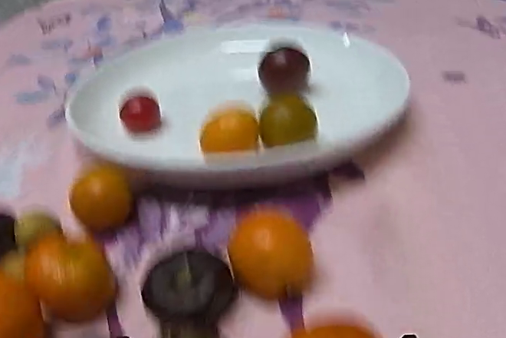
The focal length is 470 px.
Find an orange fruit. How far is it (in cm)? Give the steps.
Location: (229, 133)
Endpoints: (199, 132), (259, 127)
Span in the image = √((259 − 199)² + (132 − 127)²) = 60 px
True span ≈ 3.6 cm
Depth = focal length × true span / span in the image = 470 × 3.6 / 60 = 28.2 cm
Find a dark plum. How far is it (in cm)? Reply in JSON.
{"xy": [283, 67], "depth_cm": 34.3}
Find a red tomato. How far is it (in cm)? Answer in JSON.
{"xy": [141, 112], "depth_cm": 31.7}
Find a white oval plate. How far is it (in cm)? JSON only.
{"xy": [343, 70], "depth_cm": 38.4}
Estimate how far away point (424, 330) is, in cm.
19.5
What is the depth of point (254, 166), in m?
0.246
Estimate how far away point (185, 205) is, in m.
0.276
